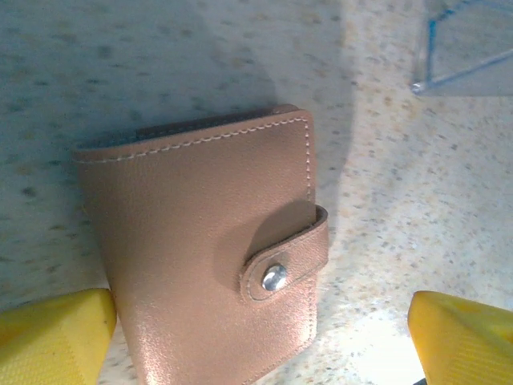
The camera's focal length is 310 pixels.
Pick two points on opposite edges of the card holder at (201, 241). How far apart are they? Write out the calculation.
True size ≈ 7.5 cm
Edges: (106, 270), (327, 234)
Size in pixels = sqrt((327 - 106)^2 + (270 - 234)^2) = 224 px
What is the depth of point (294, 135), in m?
0.100
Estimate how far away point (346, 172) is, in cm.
14.3
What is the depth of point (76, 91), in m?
0.085
